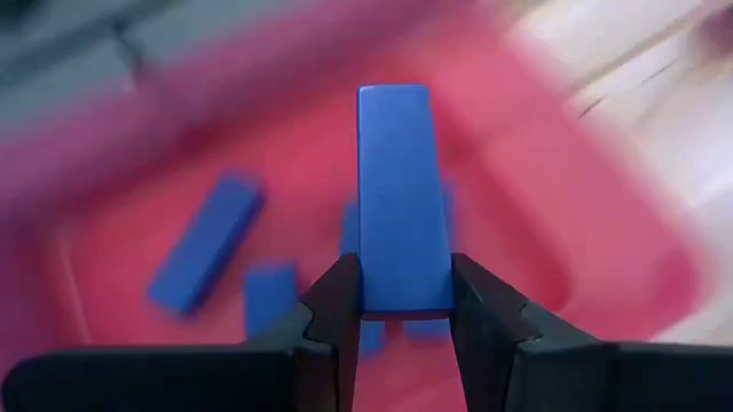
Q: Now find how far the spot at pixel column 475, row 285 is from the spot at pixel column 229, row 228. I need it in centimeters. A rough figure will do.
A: Approximately 15 centimeters
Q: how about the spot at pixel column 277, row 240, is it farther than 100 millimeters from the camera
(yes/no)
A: Yes
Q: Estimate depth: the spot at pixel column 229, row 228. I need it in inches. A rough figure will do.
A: Approximately 8 inches
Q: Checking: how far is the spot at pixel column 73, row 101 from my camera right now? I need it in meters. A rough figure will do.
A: Approximately 0.25 meters
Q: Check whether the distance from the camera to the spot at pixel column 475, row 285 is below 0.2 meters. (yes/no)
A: Yes
